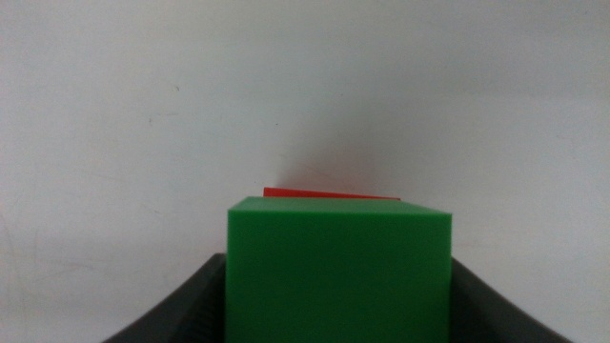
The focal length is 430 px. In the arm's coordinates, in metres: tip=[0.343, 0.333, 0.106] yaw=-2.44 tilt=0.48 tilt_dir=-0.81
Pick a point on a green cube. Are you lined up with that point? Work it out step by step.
Green cube: pixel (338, 270)
Where the gripper would land: (329, 285)
Offset right in the picture: about 0.002 m
Offset up in the picture: about 0.006 m
Picture right, in the arm's axes = (cos(yaw), sin(yaw)) = (cos(-2.44), sin(-2.44)) = (-0.764, -0.645)
Picture up, in the arm's axes = (-sin(yaw), cos(yaw)) = (0.645, -0.764)
Move = offset right * picture right + offset up * picture up = 0.002 * (-0.764, -0.645) + 0.006 * (0.645, -0.764) = (0.002, -0.006) m
Target = tip + move = (0.343, 0.333) + (0.002, -0.006) = (0.345, 0.327) m
Distance to move = sqrt(0.002^2 + (-0.006)^2) = 0.006 m
Lined up (within 0.02 m)? 0.006 < 0.02, so yes
